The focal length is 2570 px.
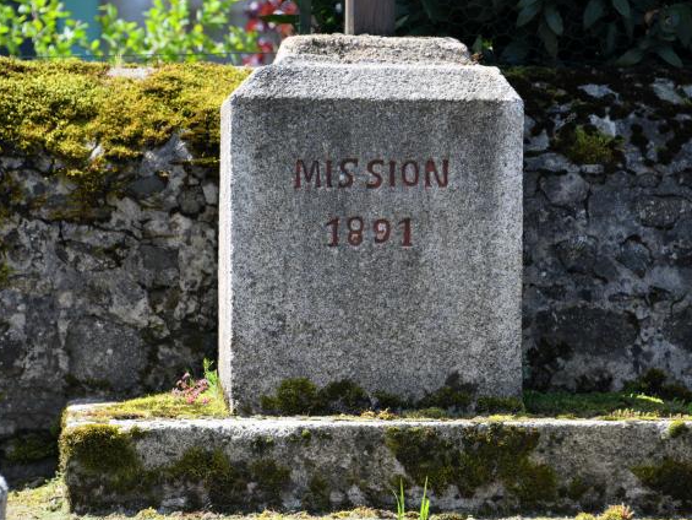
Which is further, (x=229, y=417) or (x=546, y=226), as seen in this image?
(x=546, y=226)

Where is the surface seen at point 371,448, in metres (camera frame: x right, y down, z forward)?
(0.08, 0.55, 7.54)

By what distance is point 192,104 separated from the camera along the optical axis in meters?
9.66

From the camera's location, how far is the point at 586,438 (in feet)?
25.0

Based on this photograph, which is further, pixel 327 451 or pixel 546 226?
pixel 546 226

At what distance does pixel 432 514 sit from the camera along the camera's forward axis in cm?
754

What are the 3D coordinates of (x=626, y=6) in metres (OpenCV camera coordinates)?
(1.10, -0.99, 10.06)

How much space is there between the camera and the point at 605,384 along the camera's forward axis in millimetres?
9358

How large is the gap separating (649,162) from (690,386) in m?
0.89

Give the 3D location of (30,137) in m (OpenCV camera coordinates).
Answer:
(-1.14, -0.44, 9.26)

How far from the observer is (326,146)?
8032mm

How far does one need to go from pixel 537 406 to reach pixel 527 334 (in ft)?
3.48

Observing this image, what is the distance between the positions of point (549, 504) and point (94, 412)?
1.45 meters

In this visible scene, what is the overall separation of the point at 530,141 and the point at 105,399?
191cm

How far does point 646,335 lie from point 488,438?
6.52 feet

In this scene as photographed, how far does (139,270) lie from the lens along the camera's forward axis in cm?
928

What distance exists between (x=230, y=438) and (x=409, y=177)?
3.67ft

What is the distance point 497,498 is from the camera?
25.0 feet

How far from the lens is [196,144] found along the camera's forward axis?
30.9ft

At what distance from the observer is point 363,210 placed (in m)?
8.06
